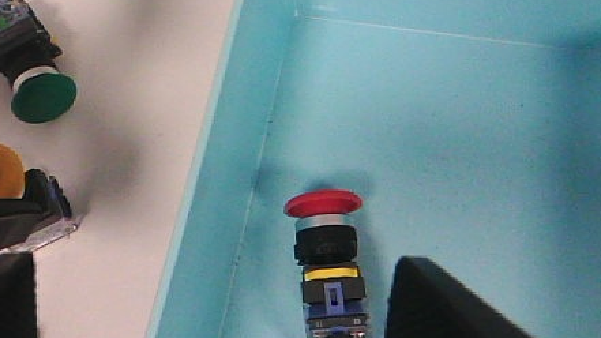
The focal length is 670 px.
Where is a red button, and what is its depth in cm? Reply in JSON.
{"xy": [329, 201], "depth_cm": 32.9}
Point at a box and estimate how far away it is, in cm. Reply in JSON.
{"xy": [440, 60], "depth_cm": 38.0}
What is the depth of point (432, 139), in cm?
36.5
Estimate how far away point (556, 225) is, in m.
0.341
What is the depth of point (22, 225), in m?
0.295
